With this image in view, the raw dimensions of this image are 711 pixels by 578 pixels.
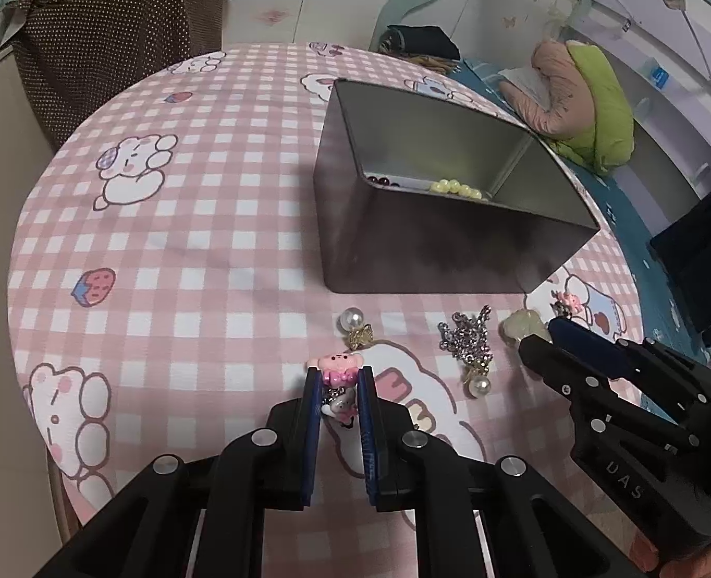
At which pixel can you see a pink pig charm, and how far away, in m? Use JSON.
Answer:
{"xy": [338, 363], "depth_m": 0.133}

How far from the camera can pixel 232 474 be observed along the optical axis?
0.201ft

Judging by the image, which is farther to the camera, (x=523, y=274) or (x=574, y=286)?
(x=574, y=286)

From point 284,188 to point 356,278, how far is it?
0.267 ft

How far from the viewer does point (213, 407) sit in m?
0.116

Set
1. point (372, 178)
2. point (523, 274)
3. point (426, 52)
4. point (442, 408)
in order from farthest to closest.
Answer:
1. point (426, 52)
2. point (372, 178)
3. point (523, 274)
4. point (442, 408)

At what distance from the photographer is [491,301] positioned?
0.182 metres

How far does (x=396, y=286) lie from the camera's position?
161 millimetres

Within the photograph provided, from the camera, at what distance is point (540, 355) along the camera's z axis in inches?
5.69

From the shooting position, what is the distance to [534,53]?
112.7 cm

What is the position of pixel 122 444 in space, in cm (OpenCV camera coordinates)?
(-9.5, 6.3, 9.5)

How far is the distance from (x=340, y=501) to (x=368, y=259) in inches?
4.00

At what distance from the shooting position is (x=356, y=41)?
4.165 ft

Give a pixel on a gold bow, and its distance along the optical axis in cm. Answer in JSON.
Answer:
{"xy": [359, 337], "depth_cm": 14.4}

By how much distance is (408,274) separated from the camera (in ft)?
0.500

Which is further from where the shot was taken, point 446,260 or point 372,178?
point 372,178

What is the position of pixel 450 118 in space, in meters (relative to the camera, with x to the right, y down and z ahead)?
(0.060, -0.107, 0.177)

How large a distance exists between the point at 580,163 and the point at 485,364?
155.4cm

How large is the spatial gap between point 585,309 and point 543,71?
5.172 ft

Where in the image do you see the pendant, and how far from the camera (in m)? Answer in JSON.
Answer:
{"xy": [517, 322], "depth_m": 0.169}
